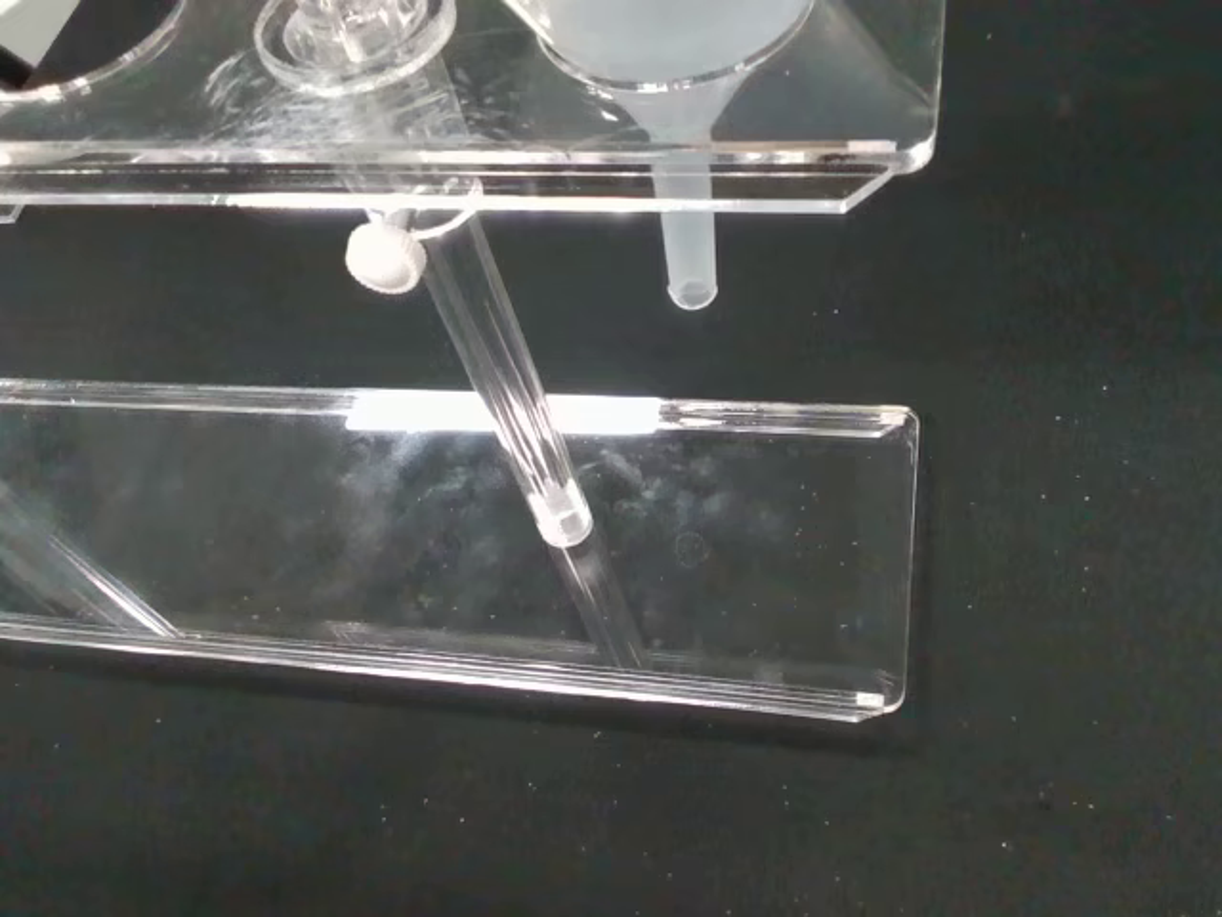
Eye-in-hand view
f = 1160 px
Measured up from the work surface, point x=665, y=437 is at 0 mm.
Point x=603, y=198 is 171 mm above the work surface.
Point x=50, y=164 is 180 mm above the work surface.
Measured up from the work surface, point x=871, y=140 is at 178 mm.
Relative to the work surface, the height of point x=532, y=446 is 54 mm.
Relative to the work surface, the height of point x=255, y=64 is 180 mm.
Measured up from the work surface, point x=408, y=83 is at 179 mm.
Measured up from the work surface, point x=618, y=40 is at 191 mm.
